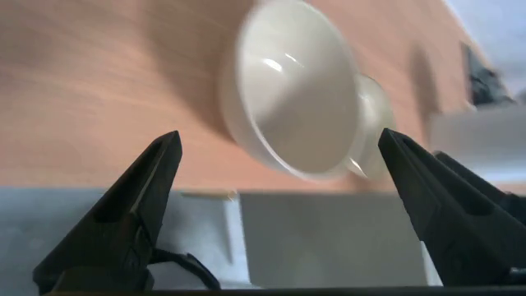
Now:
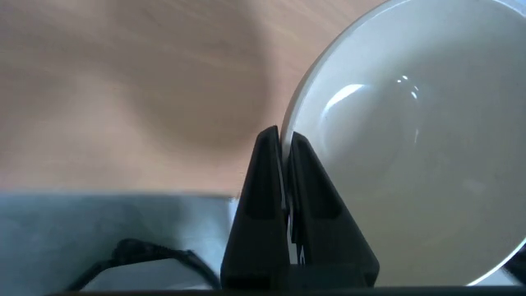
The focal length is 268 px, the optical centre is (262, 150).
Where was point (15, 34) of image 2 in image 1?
[50, 62]
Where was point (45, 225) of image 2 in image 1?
[46, 230]
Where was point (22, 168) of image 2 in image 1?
[56, 174]
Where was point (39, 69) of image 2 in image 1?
[68, 90]
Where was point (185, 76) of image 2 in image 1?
[189, 92]
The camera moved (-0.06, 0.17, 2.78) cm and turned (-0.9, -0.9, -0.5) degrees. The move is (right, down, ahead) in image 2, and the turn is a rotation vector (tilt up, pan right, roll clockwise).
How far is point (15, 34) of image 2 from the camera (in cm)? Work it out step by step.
Same point in image 1: (50, 62)
Lens distortion: small
With the camera's turn undone = (50, 62) rotated by (0.9, 0.9, 0.5) degrees = (56, 57)
Disparity in x = 56 − 15 = 41 px
Pixels from centre = 56 − 262 = -206 px
Depth = (focal length × move right − pixels from centre × move ahead) ÷ disparity = (268 × (-0.06) − (-206) × 2.78) ÷ 41 = (-16.08 − (-572.68)) ÷ 41 = 556.6 ÷ 41 = 13.6 cm
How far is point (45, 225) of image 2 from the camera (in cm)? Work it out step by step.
Same point in image 1: (46, 230)
Lens distortion: small
With the camera's turn undone = (46, 230) rotated by (0.9, 0.9, 0.5) degrees = (53, 223)
Disparity in x = 53 − 45 = 8 px, too small to triangulate
Depth by eye ≈ 72.4 cm
